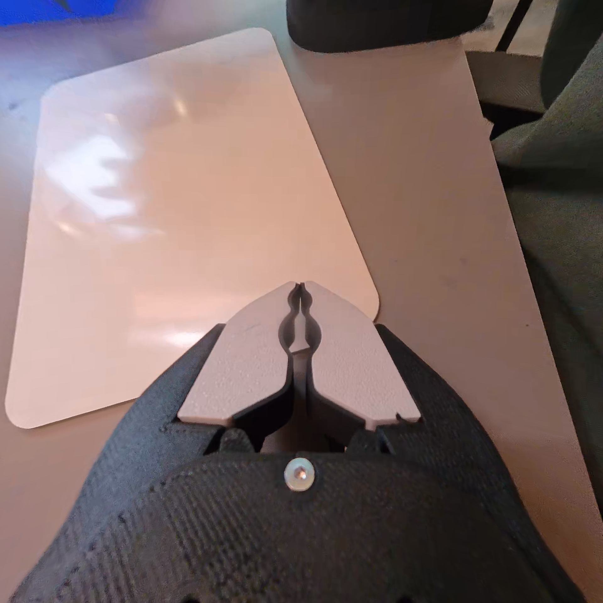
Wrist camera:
How far away from the viewer does the whiteboard @ (x=170, y=208) sit (mm)? Digits only.
Answer: 189
How far away from the viewer does the spot at (x=197, y=359) sit (mm)? Digits only.
Answer: 80
How far away from the viewer does the spot at (x=596, y=1) sit (mm)? Digits only.
Answer: 147
How far away from the viewer does the spot at (x=552, y=153) sit (mm)? Digits only.
Answer: 146
How far away from the viewer does the spot at (x=30, y=598) sit (mm)? Digits only.
Answer: 39
How far away from the viewer does the spot at (x=41, y=125) sit (mm)? Digits only.
Answer: 233
